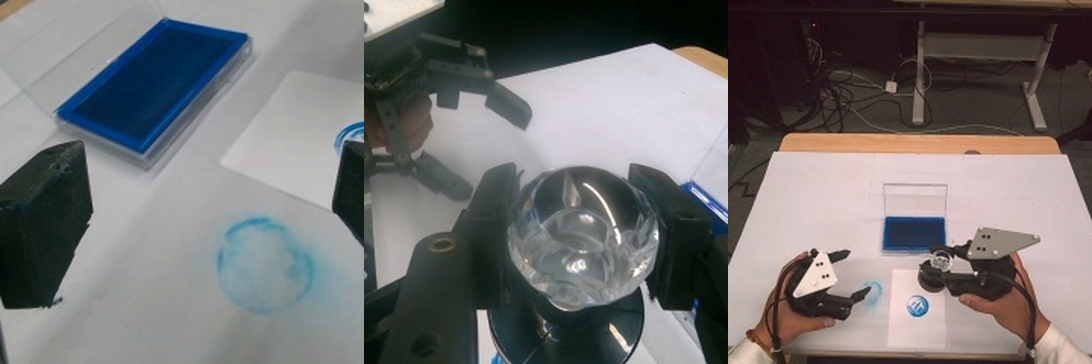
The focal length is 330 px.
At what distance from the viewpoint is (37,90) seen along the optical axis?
0.287 metres

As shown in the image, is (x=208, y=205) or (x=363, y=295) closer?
(x=363, y=295)

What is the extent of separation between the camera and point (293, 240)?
163 millimetres

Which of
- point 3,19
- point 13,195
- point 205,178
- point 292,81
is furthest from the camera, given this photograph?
point 3,19

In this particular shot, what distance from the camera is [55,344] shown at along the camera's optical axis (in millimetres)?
154

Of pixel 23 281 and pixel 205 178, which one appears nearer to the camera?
pixel 23 281

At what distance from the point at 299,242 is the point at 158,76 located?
154 mm

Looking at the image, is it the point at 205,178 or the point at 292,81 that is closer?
the point at 205,178

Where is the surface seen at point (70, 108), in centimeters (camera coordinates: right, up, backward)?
(-7.9, 5.2, -23.5)

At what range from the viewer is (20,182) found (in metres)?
0.076

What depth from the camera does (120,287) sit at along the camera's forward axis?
0.542ft

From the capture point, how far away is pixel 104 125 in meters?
0.219

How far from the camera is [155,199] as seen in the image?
194 mm

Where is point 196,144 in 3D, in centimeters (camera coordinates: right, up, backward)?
(1.0, 2.4, -21.4)

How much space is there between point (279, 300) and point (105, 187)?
0.395 ft

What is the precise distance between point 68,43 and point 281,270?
29.6 centimetres

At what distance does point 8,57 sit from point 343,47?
31.1cm

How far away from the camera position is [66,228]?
86 mm

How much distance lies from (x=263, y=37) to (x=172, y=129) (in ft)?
0.429

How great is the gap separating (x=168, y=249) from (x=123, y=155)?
7.8 cm

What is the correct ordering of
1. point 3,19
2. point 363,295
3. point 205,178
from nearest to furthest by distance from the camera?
point 363,295, point 205,178, point 3,19

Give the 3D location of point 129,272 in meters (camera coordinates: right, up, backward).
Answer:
(-0.027, -0.046, -0.169)

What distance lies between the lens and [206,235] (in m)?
0.173
